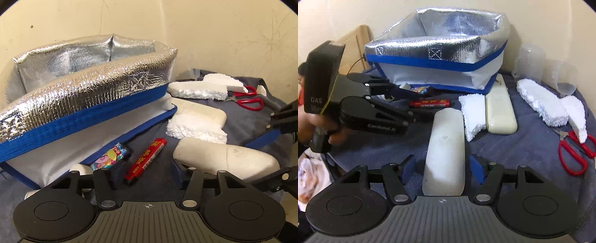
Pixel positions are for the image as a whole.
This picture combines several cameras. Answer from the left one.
What gripper opening do I need for the red lighter at (145, 159)?
roughly 1.6cm
Estimate the camera's range to the open silver insulated bag at (89, 89).
roughly 11.3cm
